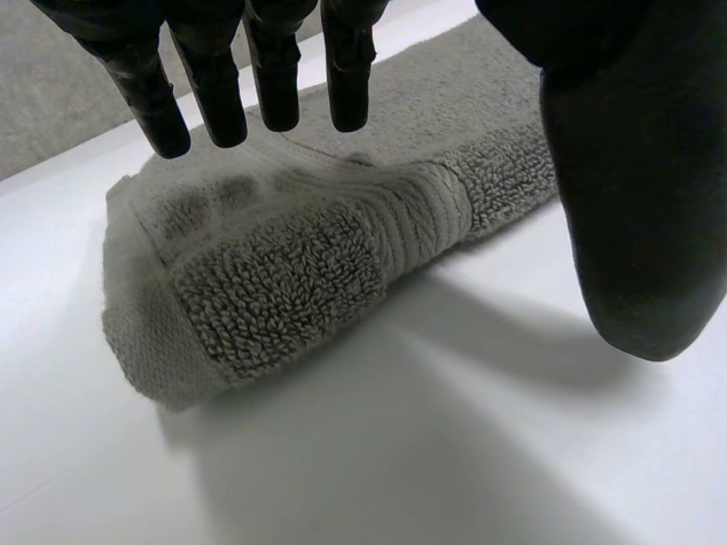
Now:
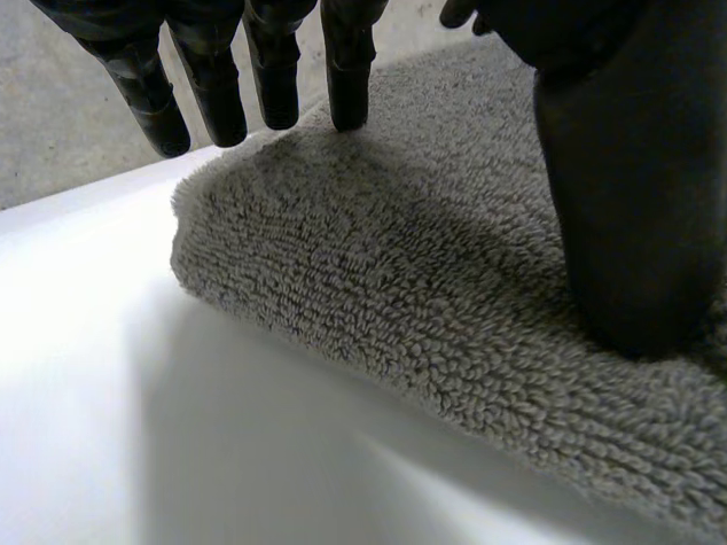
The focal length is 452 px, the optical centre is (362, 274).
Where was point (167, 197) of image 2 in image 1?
hidden
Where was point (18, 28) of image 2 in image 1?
out of view
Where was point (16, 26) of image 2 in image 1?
out of view
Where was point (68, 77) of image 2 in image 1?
out of view
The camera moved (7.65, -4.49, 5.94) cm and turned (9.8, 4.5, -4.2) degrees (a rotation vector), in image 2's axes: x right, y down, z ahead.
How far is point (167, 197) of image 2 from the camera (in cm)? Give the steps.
Match in image 1: hidden, so can't triangulate
Depth by eye ≈ 44.7 cm
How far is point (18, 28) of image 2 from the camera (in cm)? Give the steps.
Match in image 1: out of view, so can't triangulate
Depth by eye ≈ 47.2 cm
